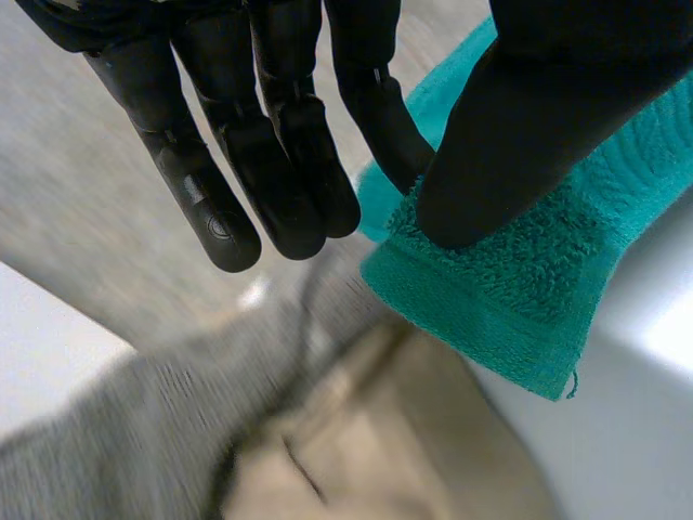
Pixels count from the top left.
How much farther away does the spot at (40, 35) sit than the spot at (654, 442) (centimetres)? Tell me briefly.
Estimated 34 cm.
How far away does the spot at (416, 47) sit from the point where this was shot (centimetres)? Tell me briefly.
The depth is 57 cm.
in the picture how much farther away the spot at (414, 47) is than the spot at (343, 480)
In centimetres, please. Tell me briefly.
Estimated 39 cm.
Is the spot at (66, 384) more distant from the camera than 20 cm?
yes
Say the depth of the spot at (401, 373). In centimetres, please. Tell me briefly.
The camera is 22 cm from the spot at (401, 373).
